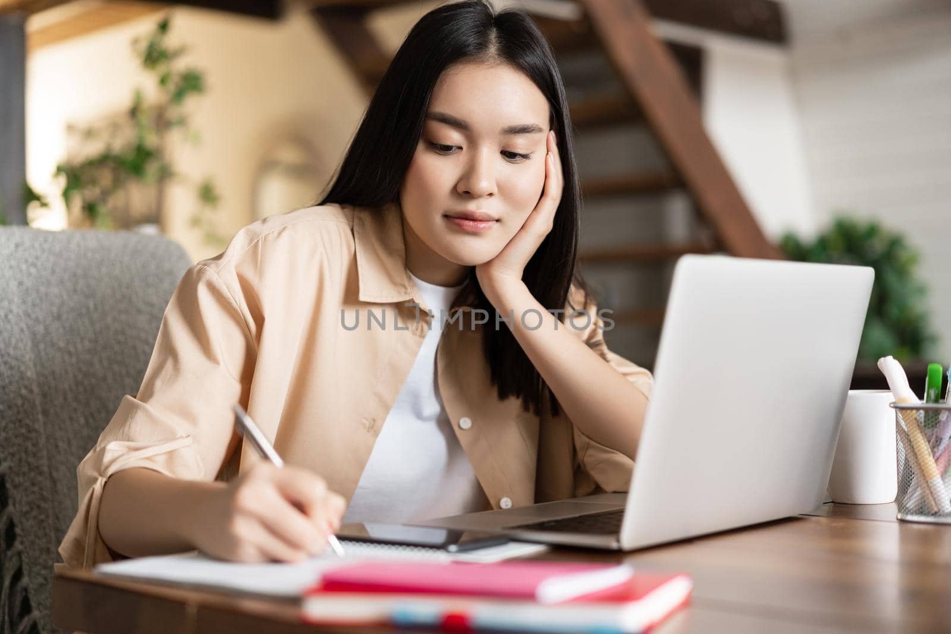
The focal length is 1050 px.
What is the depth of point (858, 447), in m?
1.24
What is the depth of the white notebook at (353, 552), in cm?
78.4
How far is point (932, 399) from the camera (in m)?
1.09
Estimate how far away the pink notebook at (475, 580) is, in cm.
65.6
